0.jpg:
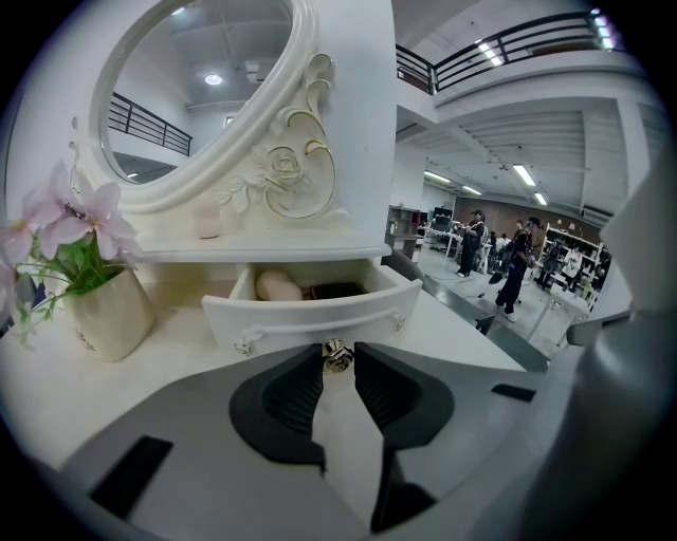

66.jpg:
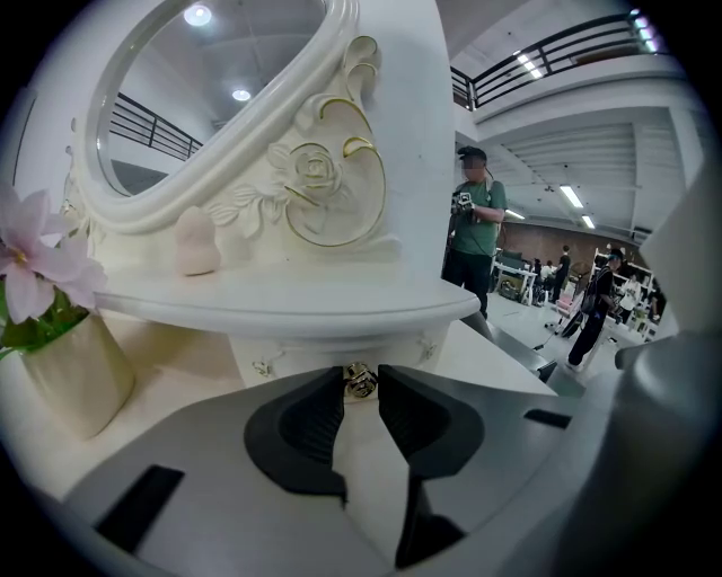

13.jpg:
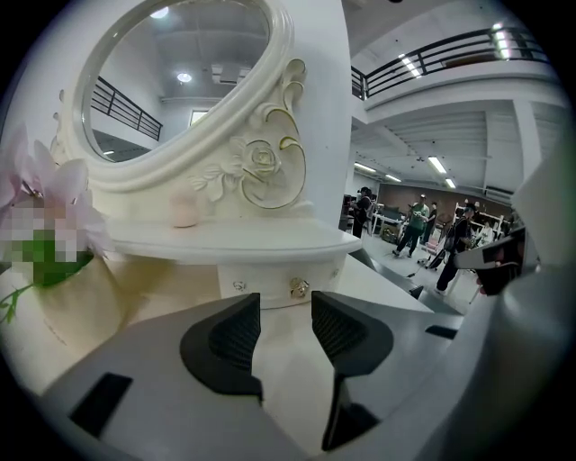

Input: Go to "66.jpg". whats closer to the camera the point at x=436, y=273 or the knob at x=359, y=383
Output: the knob at x=359, y=383
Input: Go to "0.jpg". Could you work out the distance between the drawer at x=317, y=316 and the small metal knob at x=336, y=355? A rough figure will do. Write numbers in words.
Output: three centimetres
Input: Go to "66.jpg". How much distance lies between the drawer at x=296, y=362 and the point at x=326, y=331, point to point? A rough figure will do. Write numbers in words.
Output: four centimetres
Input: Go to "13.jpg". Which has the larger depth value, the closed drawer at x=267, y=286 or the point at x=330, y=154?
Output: the point at x=330, y=154
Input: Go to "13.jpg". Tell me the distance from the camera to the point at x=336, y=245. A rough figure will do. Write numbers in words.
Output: fourteen centimetres
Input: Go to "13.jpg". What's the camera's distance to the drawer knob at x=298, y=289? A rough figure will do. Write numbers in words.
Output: fifteen centimetres
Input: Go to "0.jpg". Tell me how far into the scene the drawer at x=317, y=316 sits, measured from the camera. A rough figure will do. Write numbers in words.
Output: ten centimetres
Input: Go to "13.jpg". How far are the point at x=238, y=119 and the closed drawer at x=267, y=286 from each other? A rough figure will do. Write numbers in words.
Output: twenty-four centimetres
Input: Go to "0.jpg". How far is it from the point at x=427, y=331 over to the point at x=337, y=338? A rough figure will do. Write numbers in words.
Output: fourteen centimetres
